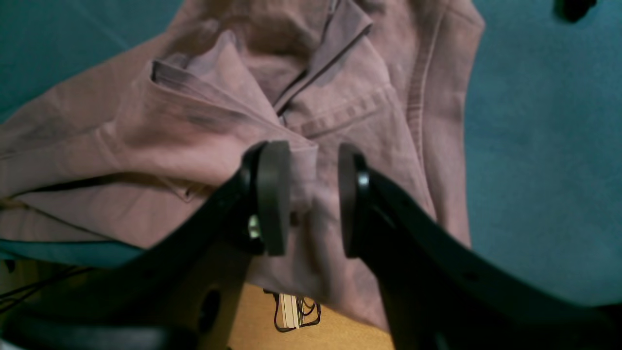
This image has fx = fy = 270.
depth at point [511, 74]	131mm
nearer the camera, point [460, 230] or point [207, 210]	Point [207, 210]
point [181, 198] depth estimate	176mm
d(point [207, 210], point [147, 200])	137mm
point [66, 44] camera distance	243mm
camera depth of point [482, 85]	135mm
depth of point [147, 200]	184mm
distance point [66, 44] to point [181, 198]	207mm
